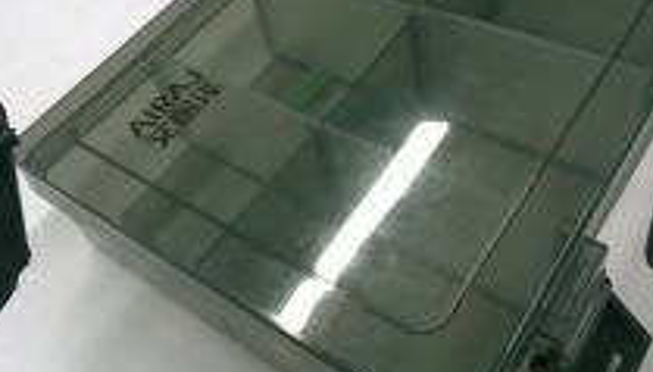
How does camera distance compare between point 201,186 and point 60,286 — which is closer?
point 201,186

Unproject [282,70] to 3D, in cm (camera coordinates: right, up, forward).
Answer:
(-1.6, 4.2, 24.3)

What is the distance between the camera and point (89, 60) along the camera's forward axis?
0.269 meters

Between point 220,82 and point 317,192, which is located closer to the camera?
point 317,192

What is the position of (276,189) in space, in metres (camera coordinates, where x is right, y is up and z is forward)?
(-0.012, -0.001, 0.160)

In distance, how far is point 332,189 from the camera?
0.517 ft

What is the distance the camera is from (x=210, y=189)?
6.35 inches

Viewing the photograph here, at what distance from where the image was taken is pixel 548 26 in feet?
0.739

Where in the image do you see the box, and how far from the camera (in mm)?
(407, 70), 200 mm

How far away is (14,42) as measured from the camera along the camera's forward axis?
285mm

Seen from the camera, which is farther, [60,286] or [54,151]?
[60,286]

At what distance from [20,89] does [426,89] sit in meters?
0.164

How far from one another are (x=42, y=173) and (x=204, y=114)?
1.78 inches

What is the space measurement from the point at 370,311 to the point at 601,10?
0.132 m

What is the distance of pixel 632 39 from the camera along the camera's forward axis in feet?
0.551

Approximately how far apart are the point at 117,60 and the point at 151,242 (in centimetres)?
6.7

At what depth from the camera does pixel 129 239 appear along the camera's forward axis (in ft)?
0.513

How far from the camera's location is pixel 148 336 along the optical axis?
0.189m
